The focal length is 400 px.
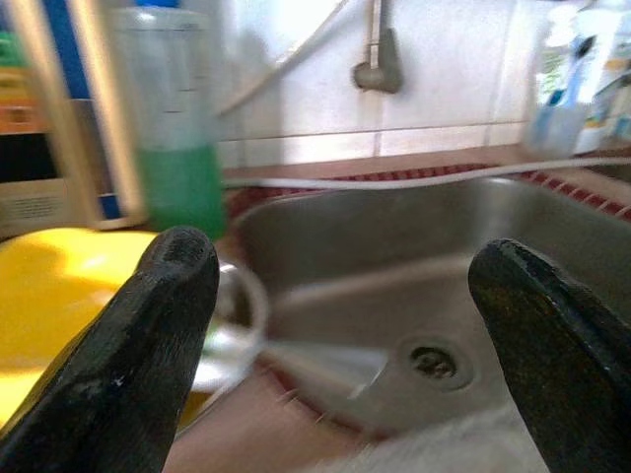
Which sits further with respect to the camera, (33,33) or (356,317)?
(356,317)

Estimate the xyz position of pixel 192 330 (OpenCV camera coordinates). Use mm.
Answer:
(-27, 20, 83)

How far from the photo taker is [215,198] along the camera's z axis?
32.6cm

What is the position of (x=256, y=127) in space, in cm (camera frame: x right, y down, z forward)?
(-7.8, -13.1, 48.9)

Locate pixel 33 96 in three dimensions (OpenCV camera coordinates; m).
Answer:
(-0.181, -0.087, 0.249)

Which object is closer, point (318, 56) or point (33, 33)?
point (33, 33)

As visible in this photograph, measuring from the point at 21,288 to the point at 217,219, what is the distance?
0.15m

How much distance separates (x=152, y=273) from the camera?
7.6 centimetres

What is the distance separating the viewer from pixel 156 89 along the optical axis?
0.873 ft

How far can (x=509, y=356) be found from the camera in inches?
3.37

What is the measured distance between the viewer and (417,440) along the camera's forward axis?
0.16 meters

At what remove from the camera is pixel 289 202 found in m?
0.45

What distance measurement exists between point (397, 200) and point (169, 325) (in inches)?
17.76

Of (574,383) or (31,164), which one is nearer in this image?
(574,383)

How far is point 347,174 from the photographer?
496mm

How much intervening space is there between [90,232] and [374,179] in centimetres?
32.8

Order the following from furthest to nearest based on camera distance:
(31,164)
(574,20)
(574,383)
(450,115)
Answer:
(450,115) → (574,20) → (31,164) → (574,383)

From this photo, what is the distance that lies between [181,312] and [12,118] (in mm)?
259

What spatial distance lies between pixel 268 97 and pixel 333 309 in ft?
0.89

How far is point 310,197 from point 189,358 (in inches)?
15.13

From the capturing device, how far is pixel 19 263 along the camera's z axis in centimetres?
20.8

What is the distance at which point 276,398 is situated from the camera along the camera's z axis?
19.6cm

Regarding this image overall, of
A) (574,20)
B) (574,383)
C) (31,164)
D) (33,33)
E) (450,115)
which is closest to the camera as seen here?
(574,383)
